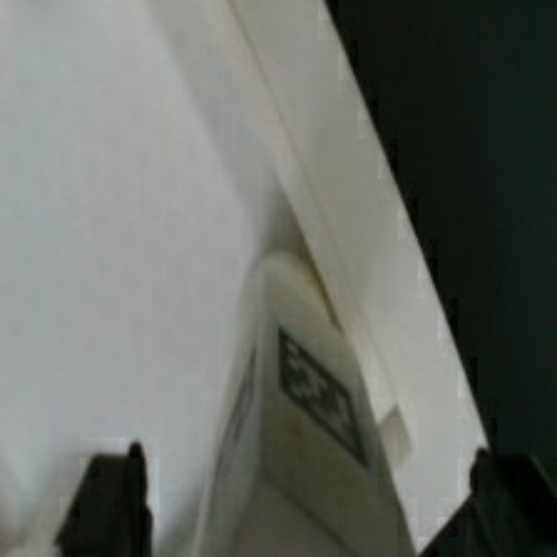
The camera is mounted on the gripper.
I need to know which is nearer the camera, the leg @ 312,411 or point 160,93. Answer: the leg @ 312,411
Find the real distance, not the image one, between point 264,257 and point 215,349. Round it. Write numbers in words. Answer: one inch
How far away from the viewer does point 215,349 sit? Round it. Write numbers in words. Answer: six inches
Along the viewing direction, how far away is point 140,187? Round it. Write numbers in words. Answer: five inches
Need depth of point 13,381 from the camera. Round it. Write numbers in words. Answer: six inches
